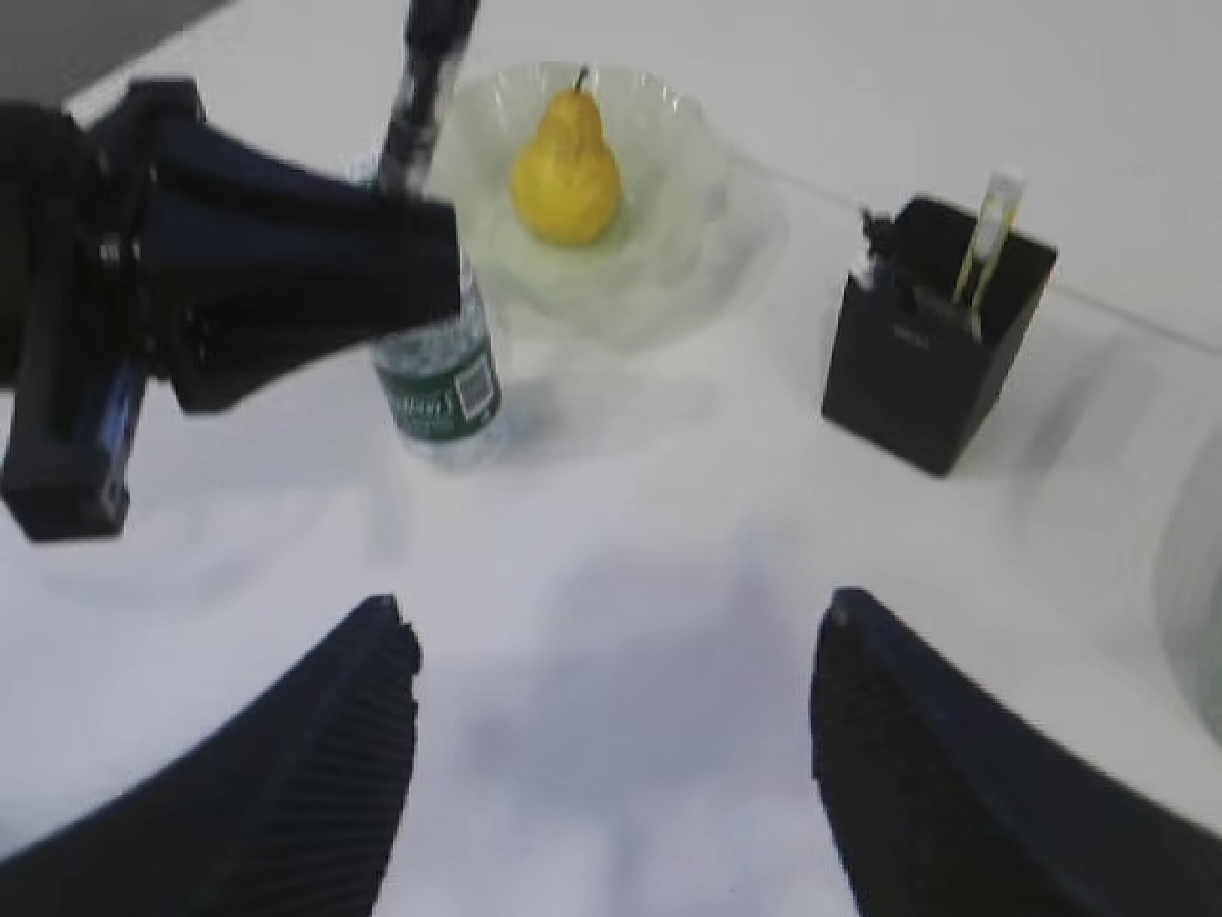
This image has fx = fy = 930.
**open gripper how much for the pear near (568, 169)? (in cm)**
around 6.8 cm

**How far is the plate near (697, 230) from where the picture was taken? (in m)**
around 0.624 m

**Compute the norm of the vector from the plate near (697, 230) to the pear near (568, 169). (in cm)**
around 9.9 cm

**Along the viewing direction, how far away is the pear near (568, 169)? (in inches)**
around 22.9 in

